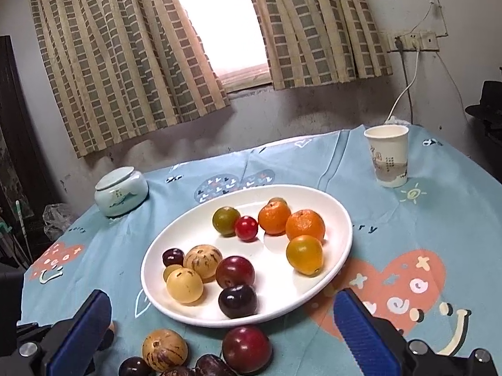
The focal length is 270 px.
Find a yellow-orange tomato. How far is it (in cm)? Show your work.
Position in the image: (303, 252)
Edges: (286, 255), (323, 255)
Span in the image = 323 - 286 = 37 px
Actual span ≈ 3.7 cm
Distance = focal length × actual span / span in the image = 270 × 3.7 / 37 = 27.0 cm
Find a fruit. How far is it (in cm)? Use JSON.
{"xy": [248, 350], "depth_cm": 18.5}
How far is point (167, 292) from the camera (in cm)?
29.8
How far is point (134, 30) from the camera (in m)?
0.86
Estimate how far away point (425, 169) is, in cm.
33.4
